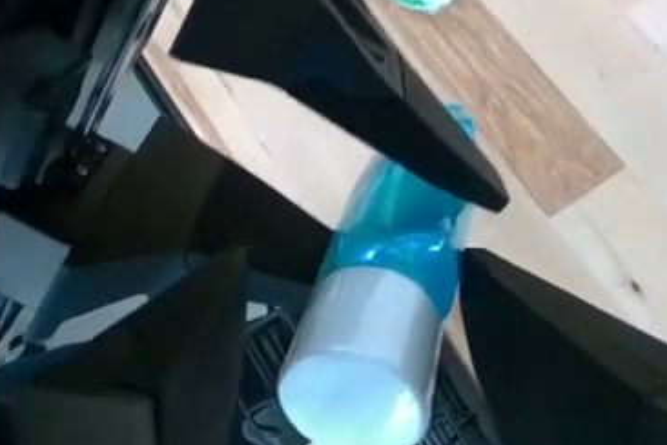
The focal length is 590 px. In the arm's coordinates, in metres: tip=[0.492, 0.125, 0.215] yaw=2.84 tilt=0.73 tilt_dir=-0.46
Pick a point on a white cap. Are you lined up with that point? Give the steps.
White cap: pixel (356, 385)
Where the gripper would land if it went straight down: (354, 270)
Offset right in the picture ≈ 0.016 m
Offset up in the picture ≈ -0.007 m
Picture right, in the arm's axes = (cos(yaw), sin(yaw)) = (cos(2.84), sin(2.84)) = (-0.955, 0.297)
Picture up, in the arm's axes = (-sin(yaw), cos(yaw)) = (-0.297, -0.955)
Move = offset right · picture right + offset up · picture up = 0.016 · (-0.955, 0.297) + (-0.007) · (-0.297, -0.955) = (-0.013, 0.011) m
Target = tip + move = (0.492, 0.125) + (-0.013, 0.011) = (0.479, 0.136) m
Distance to move = √((-0.013)² + 0.011²) = 0.017 m
Lined up (within 0.02 m)? 0.017 < 0.02, so yes
